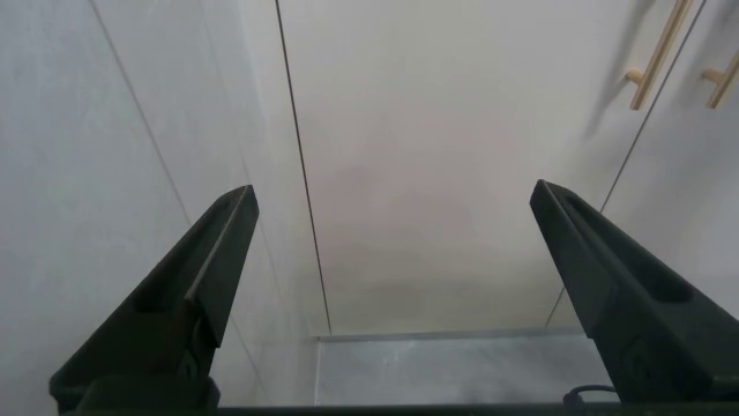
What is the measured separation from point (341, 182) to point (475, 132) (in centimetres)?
17.1

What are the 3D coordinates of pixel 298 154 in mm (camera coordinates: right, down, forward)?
(-82, -69, 443)

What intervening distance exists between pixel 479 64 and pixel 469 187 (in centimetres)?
16.3

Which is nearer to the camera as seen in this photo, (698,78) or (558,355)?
(698,78)

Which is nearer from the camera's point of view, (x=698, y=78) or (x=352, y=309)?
(x=698, y=78)

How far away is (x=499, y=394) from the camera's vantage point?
0.753 metres

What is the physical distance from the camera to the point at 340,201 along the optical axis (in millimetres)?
495

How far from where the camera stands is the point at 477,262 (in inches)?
23.57

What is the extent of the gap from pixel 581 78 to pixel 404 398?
642 mm

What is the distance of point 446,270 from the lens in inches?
23.92

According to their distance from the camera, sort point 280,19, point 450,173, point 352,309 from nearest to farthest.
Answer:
point 280,19, point 450,173, point 352,309

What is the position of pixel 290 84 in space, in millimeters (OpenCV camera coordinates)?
(-80, -131, 385)

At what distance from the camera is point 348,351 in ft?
2.647

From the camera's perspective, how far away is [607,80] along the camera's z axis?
0.402 metres

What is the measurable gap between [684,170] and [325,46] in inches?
19.21

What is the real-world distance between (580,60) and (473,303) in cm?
43.2

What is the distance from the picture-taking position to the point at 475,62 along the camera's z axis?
382 mm

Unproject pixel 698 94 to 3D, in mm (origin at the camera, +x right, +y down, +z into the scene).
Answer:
(370, -133, 419)

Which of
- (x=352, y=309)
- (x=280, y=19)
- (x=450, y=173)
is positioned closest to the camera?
(x=280, y=19)

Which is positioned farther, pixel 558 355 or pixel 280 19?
pixel 558 355

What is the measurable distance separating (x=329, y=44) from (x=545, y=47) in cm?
21.5

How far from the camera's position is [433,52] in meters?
0.372

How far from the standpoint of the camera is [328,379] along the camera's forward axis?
770mm
